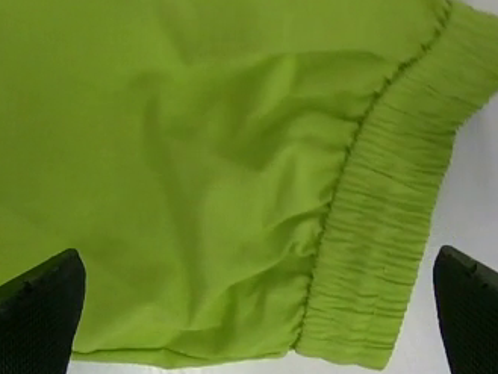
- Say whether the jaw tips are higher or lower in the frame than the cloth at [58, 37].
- Lower.
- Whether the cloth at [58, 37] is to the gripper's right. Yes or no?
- No.
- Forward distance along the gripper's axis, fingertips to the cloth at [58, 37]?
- About 14 centimetres.
